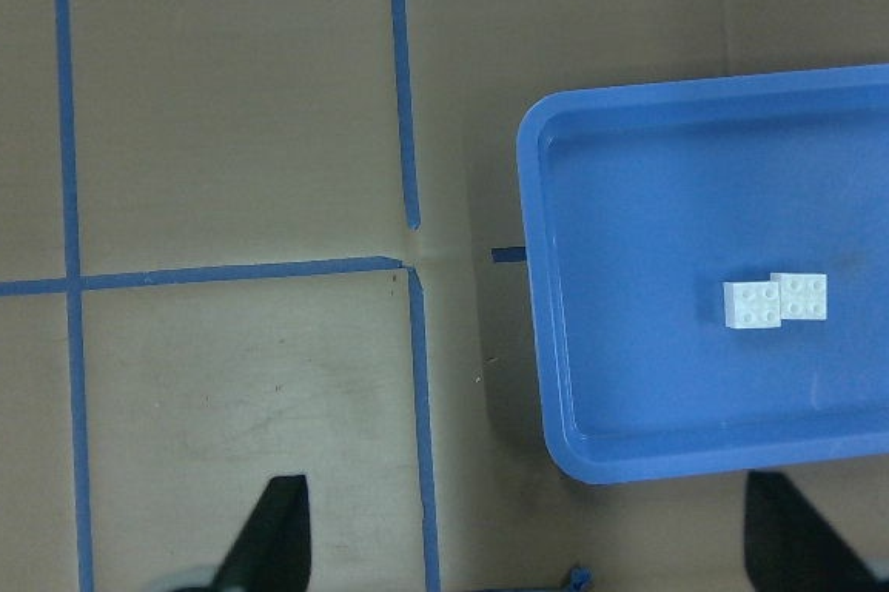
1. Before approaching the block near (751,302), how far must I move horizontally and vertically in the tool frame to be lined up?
right 175 mm; down 34 mm
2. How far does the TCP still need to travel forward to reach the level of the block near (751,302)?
about 333 mm
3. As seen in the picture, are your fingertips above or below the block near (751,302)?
below
